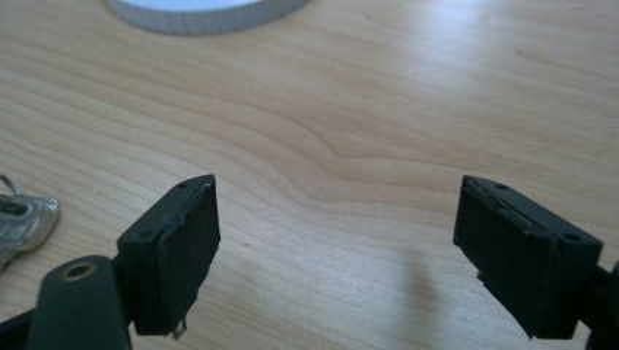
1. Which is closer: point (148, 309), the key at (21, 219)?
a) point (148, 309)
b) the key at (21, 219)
a
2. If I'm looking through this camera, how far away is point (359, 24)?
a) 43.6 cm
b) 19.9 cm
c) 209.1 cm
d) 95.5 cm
b
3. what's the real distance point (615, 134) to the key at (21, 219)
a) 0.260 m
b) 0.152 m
a
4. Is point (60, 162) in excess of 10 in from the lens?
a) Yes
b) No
b
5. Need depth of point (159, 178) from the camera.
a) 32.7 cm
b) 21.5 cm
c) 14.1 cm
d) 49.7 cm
c
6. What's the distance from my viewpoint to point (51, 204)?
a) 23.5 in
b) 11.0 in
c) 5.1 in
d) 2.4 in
c
